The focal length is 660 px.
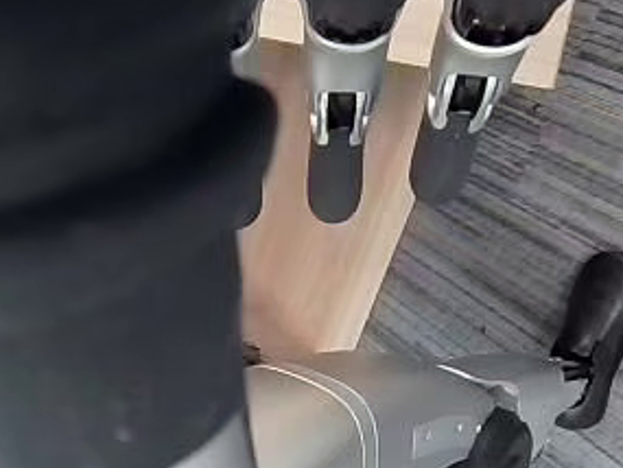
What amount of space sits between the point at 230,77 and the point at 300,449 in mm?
230

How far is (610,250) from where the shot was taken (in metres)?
0.72

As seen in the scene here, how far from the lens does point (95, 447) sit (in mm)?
102

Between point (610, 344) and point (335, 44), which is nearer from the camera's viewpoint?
point (335, 44)

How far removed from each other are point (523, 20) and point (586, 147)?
64.1cm

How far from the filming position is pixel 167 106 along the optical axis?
0.08m

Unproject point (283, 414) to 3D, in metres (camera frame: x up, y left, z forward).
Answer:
(-0.082, 0.013, 0.294)

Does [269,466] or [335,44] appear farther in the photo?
[269,466]

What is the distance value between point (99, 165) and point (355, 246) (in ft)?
2.67

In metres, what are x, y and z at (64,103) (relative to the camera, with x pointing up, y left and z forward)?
(0.014, 0.027, 0.073)

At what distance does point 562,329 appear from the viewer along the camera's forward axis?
72.8 centimetres

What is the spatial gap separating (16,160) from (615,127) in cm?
72.4

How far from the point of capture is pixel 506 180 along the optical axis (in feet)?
2.62

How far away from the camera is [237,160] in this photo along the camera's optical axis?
92 mm

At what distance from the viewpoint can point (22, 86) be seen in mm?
70

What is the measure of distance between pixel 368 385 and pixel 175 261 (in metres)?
0.27

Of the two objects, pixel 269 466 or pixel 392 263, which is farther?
pixel 392 263

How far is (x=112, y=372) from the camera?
0.10 metres

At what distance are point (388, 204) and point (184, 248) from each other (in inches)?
30.88

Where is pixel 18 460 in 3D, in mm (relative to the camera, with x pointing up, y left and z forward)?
(-36, 48, 100)

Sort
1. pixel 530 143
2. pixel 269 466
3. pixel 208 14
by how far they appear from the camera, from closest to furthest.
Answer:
pixel 208 14 → pixel 269 466 → pixel 530 143

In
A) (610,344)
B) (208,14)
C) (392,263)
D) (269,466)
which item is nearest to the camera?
(208,14)

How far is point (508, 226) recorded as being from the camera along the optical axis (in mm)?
798
